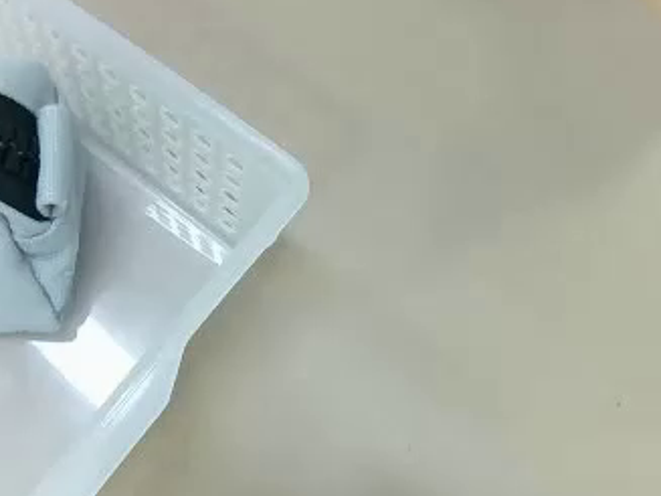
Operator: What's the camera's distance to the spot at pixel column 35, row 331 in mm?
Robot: Around 235 millimeters
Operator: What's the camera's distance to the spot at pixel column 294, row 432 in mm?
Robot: Around 251 millimeters
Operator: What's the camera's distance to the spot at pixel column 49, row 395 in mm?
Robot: Around 241 millimeters
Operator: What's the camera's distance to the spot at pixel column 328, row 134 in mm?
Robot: Around 285 millimeters
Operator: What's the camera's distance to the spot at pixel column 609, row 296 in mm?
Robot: Around 285 millimeters
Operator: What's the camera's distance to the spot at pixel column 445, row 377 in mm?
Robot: Around 265 millimeters
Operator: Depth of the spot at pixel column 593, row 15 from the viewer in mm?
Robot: Around 325 millimeters
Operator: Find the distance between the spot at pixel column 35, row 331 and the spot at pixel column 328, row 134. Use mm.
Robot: Around 133 millimeters
